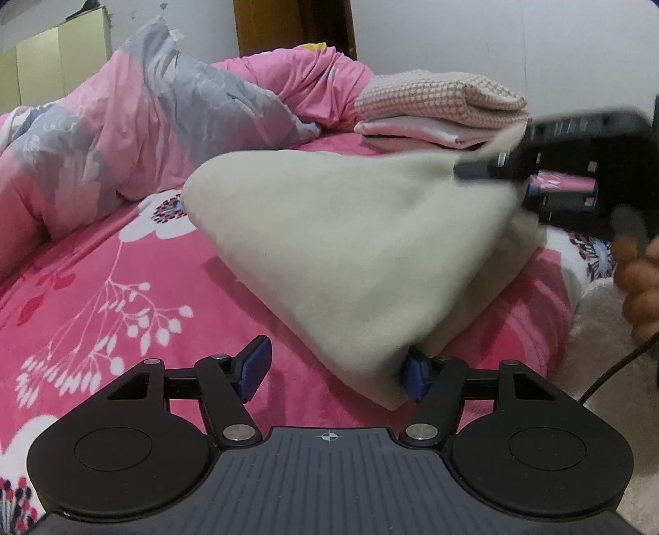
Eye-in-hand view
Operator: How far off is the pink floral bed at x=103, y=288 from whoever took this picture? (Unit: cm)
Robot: 27.9 cm
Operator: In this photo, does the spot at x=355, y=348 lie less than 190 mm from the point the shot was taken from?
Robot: yes
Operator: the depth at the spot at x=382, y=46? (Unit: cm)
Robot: 145.9 cm
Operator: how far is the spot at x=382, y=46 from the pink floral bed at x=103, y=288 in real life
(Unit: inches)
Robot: 74.2 in
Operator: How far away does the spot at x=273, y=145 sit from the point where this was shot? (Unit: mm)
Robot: 640 mm
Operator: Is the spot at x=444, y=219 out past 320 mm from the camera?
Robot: no
